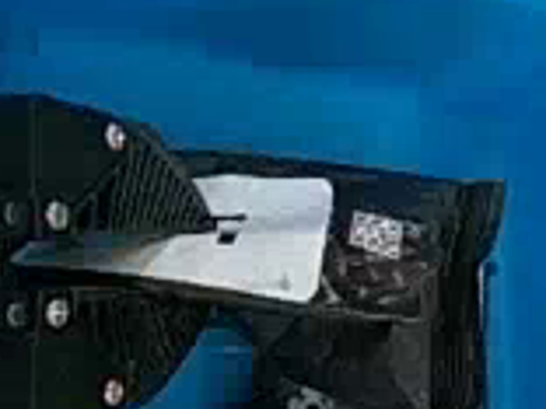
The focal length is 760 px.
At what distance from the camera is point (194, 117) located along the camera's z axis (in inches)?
9.94

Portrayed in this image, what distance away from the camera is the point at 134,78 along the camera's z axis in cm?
24.6

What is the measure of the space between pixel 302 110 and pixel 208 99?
3.4 centimetres

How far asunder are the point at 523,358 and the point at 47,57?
0.614ft

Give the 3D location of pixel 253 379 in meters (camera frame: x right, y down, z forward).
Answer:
(-0.005, 0.055, 0.241)

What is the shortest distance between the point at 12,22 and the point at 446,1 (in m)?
0.12

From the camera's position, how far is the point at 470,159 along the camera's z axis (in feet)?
0.94

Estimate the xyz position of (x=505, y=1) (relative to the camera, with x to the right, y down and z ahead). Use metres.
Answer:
(0.072, -0.064, 0.232)

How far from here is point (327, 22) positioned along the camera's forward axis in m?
0.24

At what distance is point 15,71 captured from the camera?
23.2cm

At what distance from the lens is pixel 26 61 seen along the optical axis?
0.765 feet

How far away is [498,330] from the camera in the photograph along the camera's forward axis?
0.28 m

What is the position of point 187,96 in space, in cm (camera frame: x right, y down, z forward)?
(-2.5, -3.4, 25.2)

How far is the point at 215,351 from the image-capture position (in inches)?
9.46

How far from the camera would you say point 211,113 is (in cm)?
25.5
